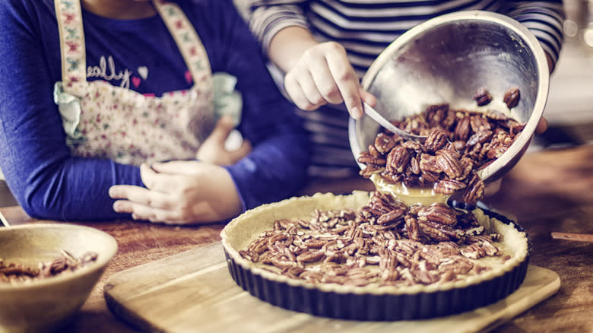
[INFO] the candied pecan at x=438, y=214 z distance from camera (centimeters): 64.6
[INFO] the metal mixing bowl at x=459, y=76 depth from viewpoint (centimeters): 71.7
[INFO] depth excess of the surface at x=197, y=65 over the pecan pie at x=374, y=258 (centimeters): 18.8
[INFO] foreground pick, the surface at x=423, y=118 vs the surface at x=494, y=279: surface at x=494, y=279
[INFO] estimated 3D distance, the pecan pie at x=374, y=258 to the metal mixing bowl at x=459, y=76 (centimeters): 20.6
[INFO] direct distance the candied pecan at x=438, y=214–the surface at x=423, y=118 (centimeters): 10.6
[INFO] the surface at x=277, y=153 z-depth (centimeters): 82.2
